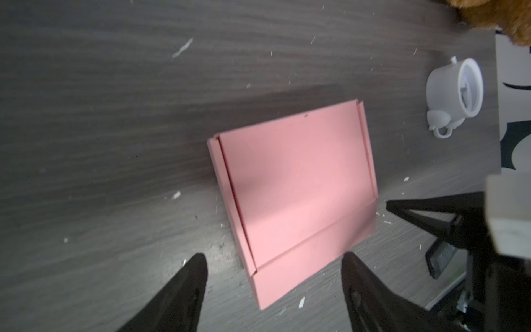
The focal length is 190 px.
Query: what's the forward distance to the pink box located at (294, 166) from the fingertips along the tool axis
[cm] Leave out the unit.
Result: 7.5
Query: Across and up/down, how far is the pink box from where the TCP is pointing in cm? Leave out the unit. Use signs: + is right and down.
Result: +2.0, -1.2
